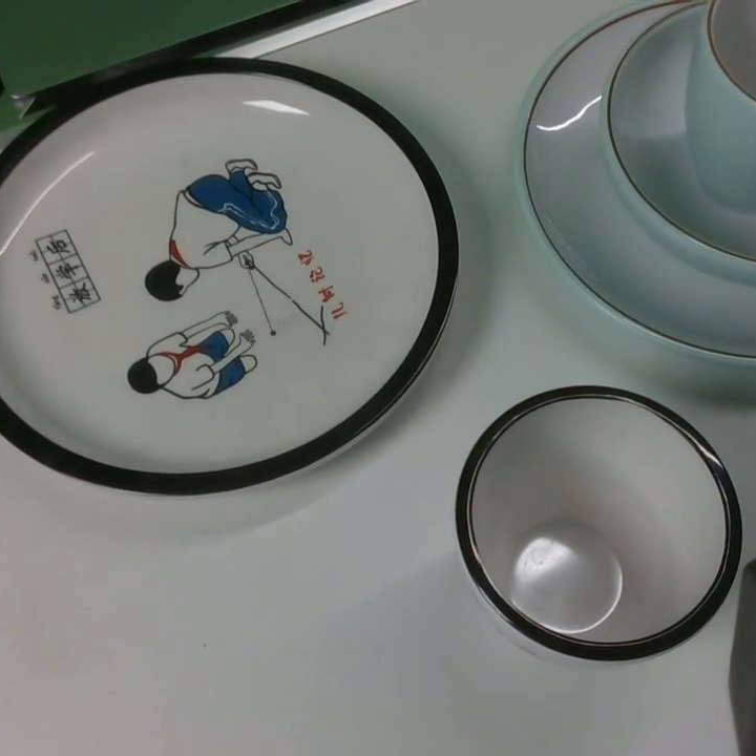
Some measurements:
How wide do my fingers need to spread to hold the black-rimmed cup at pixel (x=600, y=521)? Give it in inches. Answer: I'd say 3.1 in.
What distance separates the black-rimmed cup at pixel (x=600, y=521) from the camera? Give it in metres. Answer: About 0.319 m.
